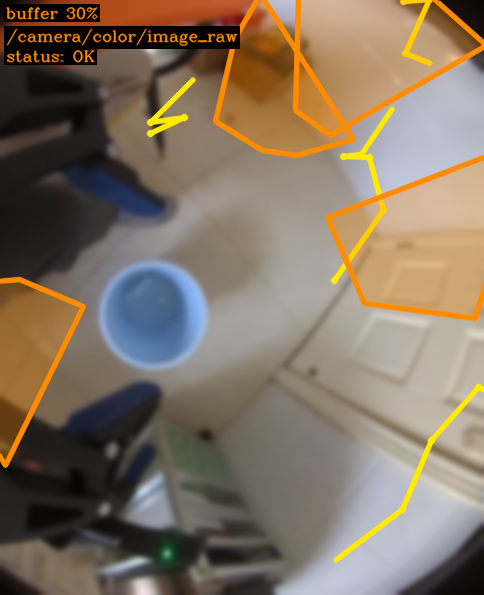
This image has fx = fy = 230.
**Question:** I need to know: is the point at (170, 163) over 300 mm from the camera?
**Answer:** yes

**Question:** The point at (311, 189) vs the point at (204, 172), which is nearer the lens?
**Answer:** the point at (204, 172)

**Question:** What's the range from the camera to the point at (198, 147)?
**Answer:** 605 mm

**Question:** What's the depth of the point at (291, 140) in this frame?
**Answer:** 692 mm

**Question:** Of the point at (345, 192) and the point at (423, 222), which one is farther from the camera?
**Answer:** the point at (345, 192)

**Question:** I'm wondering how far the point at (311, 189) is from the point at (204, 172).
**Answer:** 376 mm

